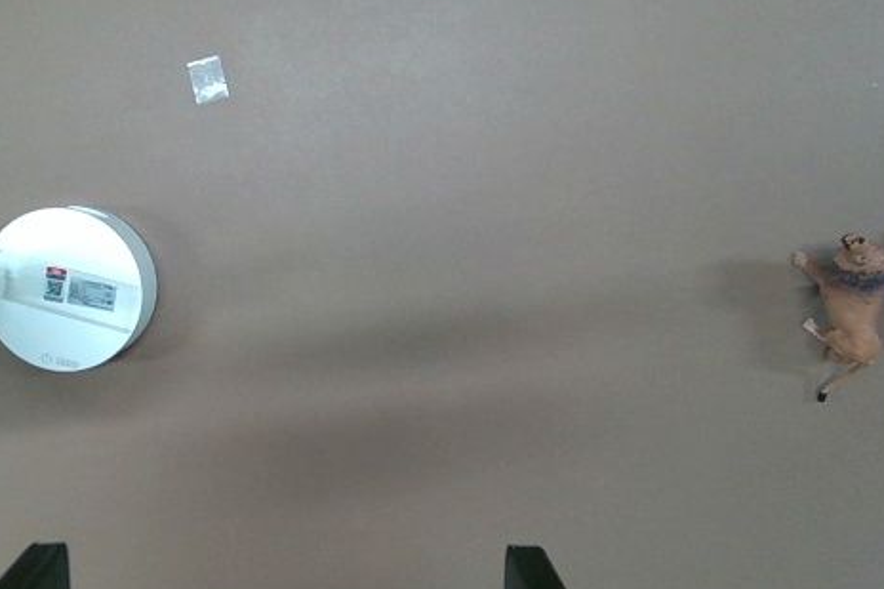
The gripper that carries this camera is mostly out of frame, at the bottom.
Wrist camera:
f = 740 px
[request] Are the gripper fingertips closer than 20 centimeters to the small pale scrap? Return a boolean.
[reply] false
